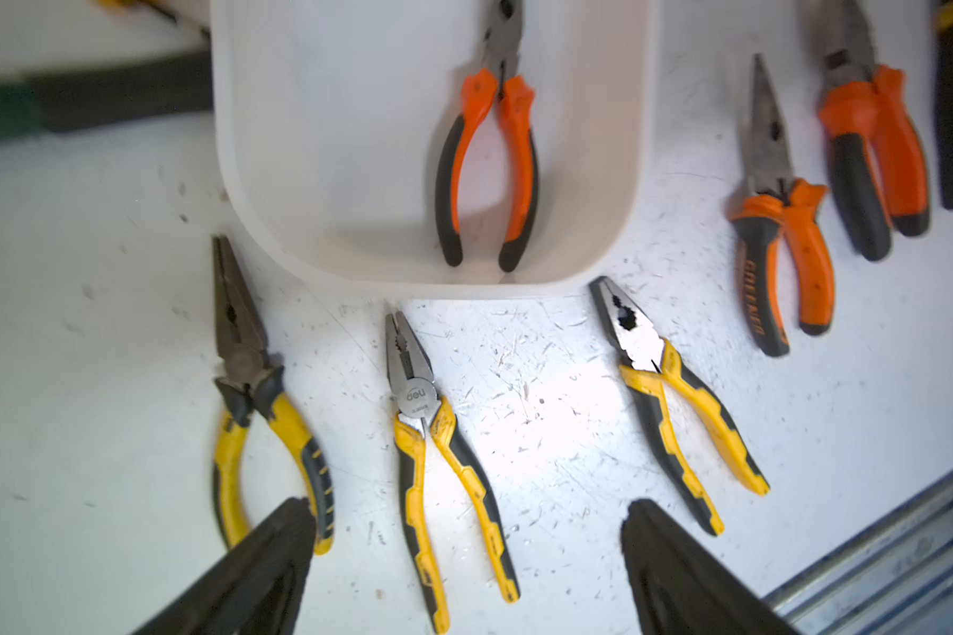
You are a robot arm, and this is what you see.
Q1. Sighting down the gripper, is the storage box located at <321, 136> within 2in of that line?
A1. no

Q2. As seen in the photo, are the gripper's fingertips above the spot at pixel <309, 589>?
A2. yes

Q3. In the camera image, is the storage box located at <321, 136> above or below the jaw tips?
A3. above

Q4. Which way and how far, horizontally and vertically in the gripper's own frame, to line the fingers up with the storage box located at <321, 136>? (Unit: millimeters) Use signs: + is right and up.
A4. (-78, 82)

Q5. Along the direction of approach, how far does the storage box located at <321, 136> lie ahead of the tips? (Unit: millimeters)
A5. 142

